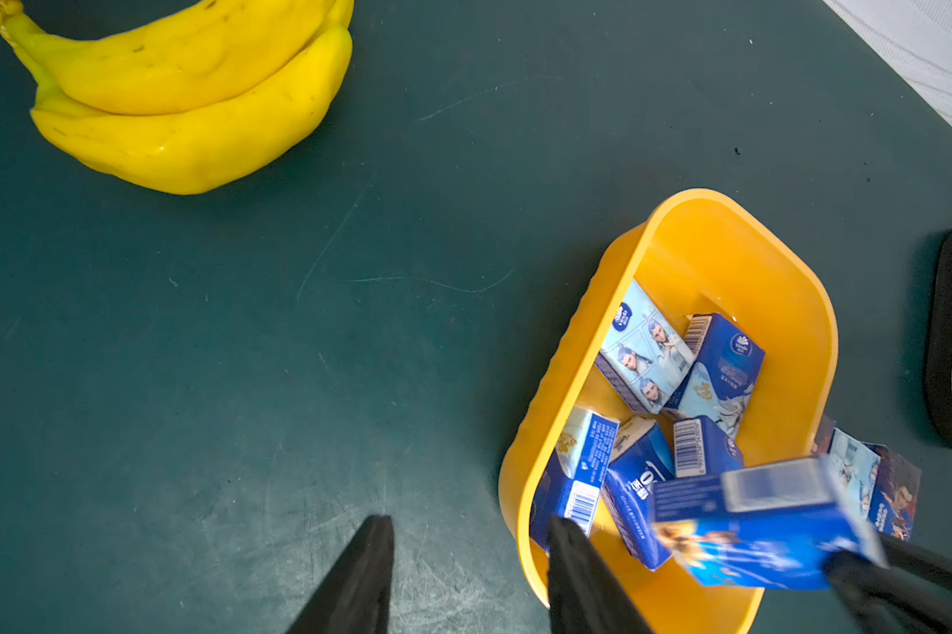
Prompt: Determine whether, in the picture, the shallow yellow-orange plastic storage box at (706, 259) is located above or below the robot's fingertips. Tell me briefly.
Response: The shallow yellow-orange plastic storage box at (706, 259) appears above the robot's fingertips in the picture.

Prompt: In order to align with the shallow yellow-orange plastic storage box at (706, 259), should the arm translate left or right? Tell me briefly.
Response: right

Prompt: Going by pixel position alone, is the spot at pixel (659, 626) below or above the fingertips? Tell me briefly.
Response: In the image, the spot at pixel (659, 626) is below the fingertips.

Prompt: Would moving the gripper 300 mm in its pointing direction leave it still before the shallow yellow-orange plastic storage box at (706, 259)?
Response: no

